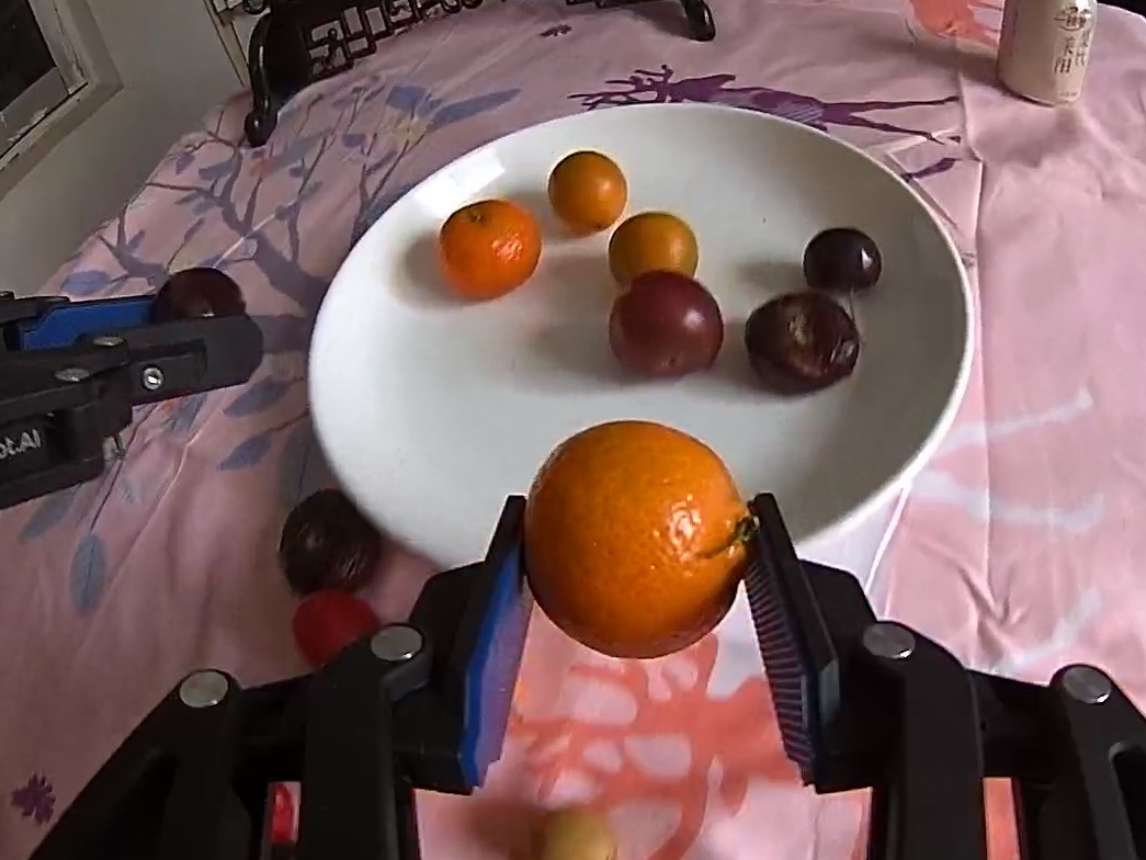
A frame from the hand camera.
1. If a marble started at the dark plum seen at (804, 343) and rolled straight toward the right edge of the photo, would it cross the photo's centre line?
No
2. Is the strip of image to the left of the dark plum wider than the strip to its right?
Yes
